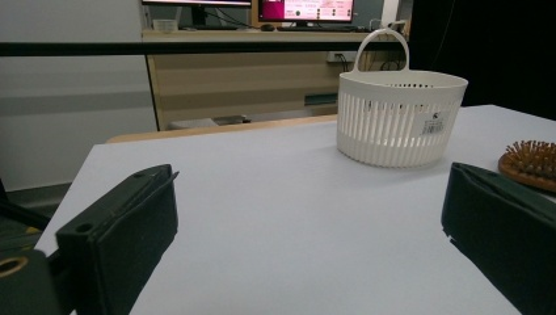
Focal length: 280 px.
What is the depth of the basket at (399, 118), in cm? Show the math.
True size ≈ 14.5 cm
Edges: (339, 83), (454, 121)
Apparent size = √((454 - 339)² + (121 - 83)²) = 121 px
Depth = focal length × true size / apparent size = 280 × 14.5 / 121 = 33.6 cm
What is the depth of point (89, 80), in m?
1.209
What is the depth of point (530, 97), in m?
1.263
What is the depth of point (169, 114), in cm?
141.4
